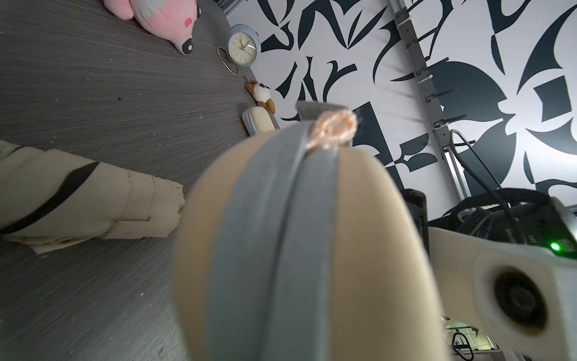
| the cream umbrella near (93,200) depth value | 16cm |
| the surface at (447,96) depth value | 58cm |
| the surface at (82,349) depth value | 16cm |
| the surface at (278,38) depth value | 67cm |
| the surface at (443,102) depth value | 59cm |
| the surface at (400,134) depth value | 66cm |
